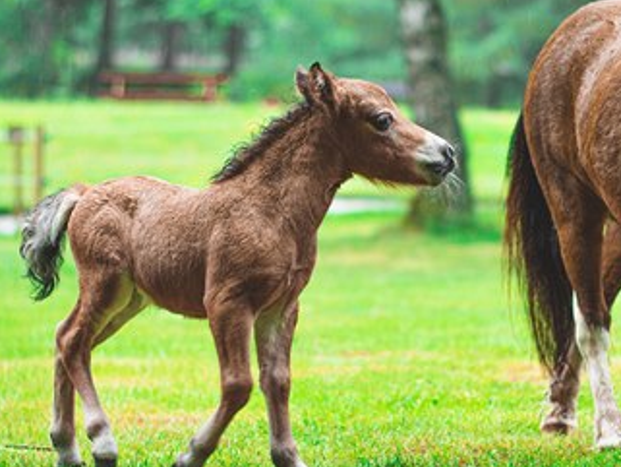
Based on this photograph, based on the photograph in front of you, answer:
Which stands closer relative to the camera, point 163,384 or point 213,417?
point 213,417

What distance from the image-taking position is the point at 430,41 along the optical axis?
20004 millimetres

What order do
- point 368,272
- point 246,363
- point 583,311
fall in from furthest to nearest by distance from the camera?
point 368,272
point 583,311
point 246,363

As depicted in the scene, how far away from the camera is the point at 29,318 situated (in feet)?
42.8

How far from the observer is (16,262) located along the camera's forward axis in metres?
17.6

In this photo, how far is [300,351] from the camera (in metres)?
11.0

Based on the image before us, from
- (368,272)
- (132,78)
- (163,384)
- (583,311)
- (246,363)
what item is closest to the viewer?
(246,363)

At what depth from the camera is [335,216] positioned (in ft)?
79.4

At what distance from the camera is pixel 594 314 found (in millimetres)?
7392

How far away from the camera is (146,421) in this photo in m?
7.86

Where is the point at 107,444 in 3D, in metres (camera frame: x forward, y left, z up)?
(6.13, 0.78, -0.81)

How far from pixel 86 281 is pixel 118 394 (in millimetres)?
2779

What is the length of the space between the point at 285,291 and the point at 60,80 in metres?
50.5

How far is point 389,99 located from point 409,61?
13992mm

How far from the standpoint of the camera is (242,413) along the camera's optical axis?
8333 millimetres

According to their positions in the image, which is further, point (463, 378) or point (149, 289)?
point (463, 378)

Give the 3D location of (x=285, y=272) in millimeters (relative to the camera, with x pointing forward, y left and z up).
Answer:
(5884, 93, -143)

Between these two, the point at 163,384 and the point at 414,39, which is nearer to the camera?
the point at 163,384

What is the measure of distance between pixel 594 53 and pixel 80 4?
52.1 m

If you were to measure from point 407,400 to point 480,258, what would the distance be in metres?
10.1

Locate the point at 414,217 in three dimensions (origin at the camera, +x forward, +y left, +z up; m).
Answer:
(20.27, -1.34, 0.20)

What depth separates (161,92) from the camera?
49817 millimetres

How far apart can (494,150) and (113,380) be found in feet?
80.2
